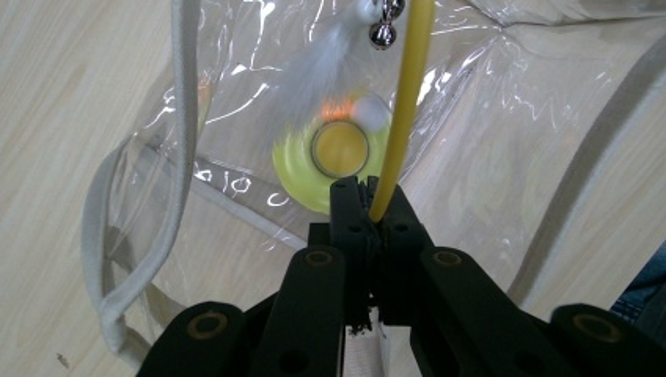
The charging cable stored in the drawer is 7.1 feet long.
**Question:** Any idea how far the point at (384, 33) is from the blurred white feather tuft at (322, 71)?
**Answer:** 5.6 cm

**Question:** What's the depth to the blurred white feather tuft at (322, 71)?
**Answer:** 27.2 cm

**Question:** Let me check the distance from the surface at (354, 65) to the surface at (530, 57).
**Answer:** 14.4 cm

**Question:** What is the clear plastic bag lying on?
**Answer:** a light wood-grain surface

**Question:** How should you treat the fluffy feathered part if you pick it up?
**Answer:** gently, without crushing or pulling it

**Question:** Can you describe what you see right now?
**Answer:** Black gripper jaws are by a yellow tube-like strip, above a clear plastic bag with grey-white edging, a round yellow-green object and a pale feathery tuft on a light wood-grain surface.

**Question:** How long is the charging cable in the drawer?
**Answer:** 7.1 feet

